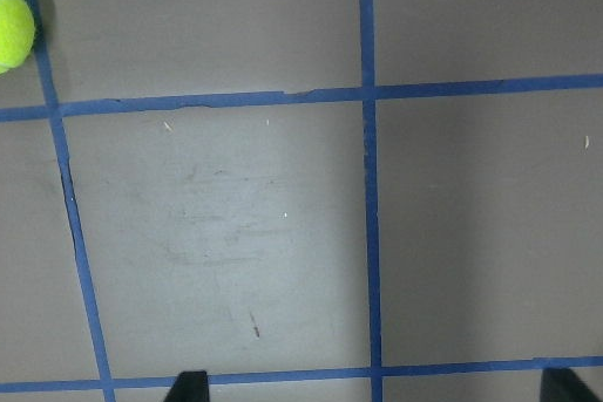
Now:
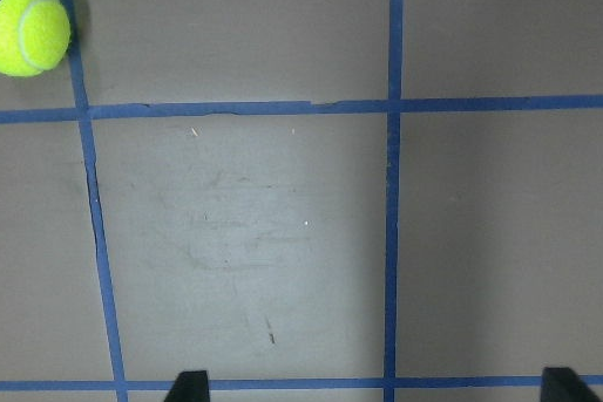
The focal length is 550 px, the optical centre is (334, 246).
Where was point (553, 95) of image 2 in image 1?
[529, 76]
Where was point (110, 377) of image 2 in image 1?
[96, 376]
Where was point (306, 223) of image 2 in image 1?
[286, 214]
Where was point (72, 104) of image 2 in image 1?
[41, 102]
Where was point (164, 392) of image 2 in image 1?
[154, 390]
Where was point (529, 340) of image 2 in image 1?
[514, 324]
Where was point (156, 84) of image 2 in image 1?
[126, 79]
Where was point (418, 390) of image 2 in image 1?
[405, 378]
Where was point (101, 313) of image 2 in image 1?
[83, 312]
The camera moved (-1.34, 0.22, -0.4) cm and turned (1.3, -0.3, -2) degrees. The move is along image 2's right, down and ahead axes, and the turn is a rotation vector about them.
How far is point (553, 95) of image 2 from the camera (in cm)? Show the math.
Match in image 1: (529, 76)
Lens distortion: small
With the camera's turn undone = (529, 76) rotated by (-1.3, 0.3, 2) degrees = (537, 96)
Parallax in x = 537 - 553 = -16 px
Pixels from centre = 537 - 334 = 203 px
Depth = (focal length * move right - pixels from centre * move ahead) / parallax = (550 * (-1.34) - 203 * (-0.4)) / (-16) = (-737 - (-81.2)) / (-16) = -655.8 / (-16) = 41.0 cm
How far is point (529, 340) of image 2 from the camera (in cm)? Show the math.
Match in image 1: (514, 324)
Lens distortion: small
With the camera's turn undone = (514, 324) rotated by (-1.3, 0.3, 2) degrees = (515, 343)
Parallax in x = 515 - 529 = -14 px
Pixels from centre = 515 - 334 = 181 px
Depth = (focal length * move right - pixels from centre * move ahead) / parallax = (550 * (-1.34) - 181 * (-0.4)) / (-14) = (-737 - (-72.4)) / (-14) = -664.6 / (-14) = 47.5 cm
